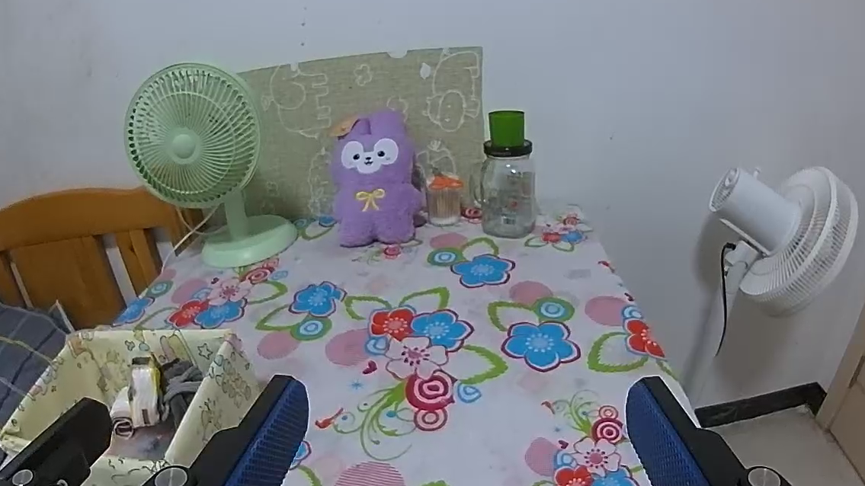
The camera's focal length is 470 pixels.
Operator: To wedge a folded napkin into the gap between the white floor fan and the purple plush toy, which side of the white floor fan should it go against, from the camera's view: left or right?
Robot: left
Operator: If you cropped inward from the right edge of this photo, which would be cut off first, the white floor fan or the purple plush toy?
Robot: the white floor fan
